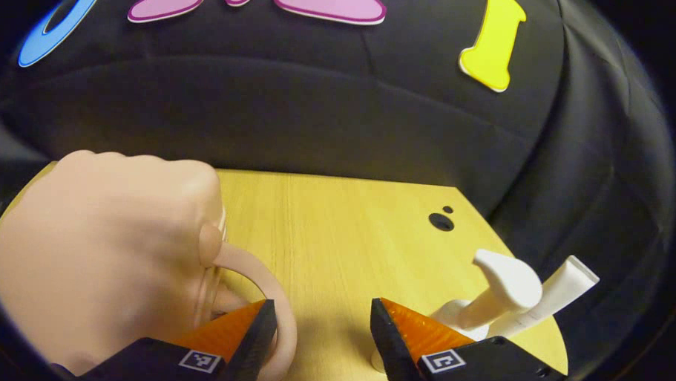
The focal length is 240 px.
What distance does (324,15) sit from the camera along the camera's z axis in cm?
22.9

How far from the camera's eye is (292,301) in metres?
0.23

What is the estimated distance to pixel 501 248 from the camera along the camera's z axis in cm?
38.3

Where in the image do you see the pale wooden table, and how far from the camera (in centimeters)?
(355, 220), 37.0 centimeters

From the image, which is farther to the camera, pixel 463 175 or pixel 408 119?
pixel 463 175

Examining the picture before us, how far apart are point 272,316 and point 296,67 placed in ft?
1.04

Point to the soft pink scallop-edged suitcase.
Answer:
(102, 256)

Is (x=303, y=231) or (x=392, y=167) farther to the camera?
(x=392, y=167)

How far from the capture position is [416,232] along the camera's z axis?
375 millimetres

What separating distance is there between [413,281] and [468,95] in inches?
14.28

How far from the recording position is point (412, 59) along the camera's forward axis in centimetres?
29.5

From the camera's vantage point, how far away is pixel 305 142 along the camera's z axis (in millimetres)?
370

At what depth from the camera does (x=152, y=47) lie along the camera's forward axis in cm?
18.7

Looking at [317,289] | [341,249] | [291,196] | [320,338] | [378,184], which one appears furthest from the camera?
[378,184]

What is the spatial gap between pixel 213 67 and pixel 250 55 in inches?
2.12

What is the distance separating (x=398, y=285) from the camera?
27.7 cm

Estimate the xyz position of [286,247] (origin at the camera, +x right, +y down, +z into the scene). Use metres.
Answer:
(-0.066, 0.084, 0.295)

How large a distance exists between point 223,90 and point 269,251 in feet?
0.83

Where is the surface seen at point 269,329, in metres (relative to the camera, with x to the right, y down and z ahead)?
(-0.036, 0.087, 0.106)
